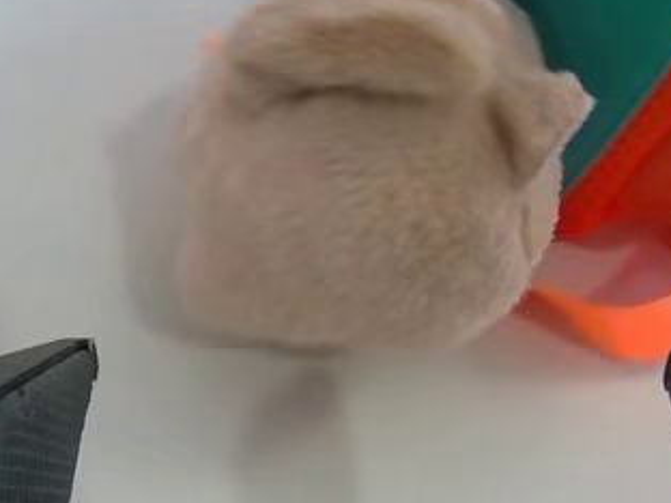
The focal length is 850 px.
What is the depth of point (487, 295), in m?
0.143
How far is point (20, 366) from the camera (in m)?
0.089
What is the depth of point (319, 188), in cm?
13.0
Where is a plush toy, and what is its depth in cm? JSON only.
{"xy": [379, 121], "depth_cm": 12.6}
